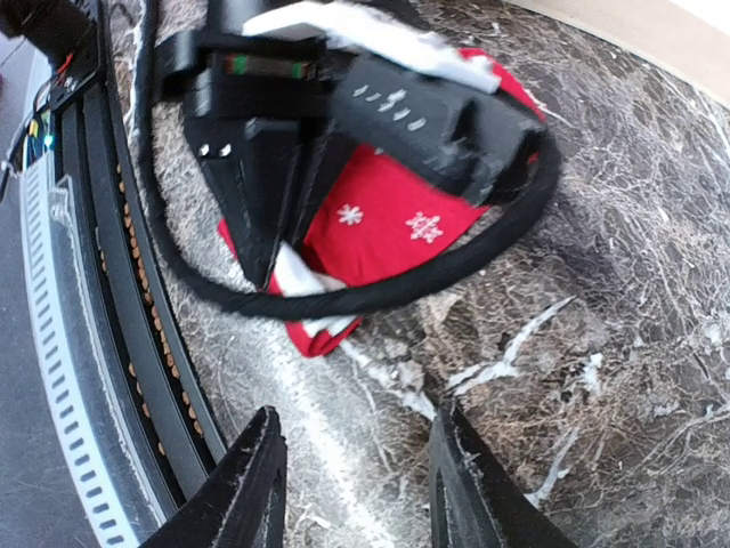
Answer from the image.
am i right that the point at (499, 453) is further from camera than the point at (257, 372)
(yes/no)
No.
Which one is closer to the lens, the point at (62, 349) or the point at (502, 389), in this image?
The point at (502, 389).
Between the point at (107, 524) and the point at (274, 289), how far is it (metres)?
Approximately 0.186 meters.
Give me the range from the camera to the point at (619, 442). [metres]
Looks like 0.142 meters.
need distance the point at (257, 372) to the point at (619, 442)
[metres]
It comes to 0.179 meters.
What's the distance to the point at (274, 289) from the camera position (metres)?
Roughly 0.171 meters.
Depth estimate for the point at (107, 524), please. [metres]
About 0.173 meters.
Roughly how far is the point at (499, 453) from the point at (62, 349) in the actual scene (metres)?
Around 0.266 meters.
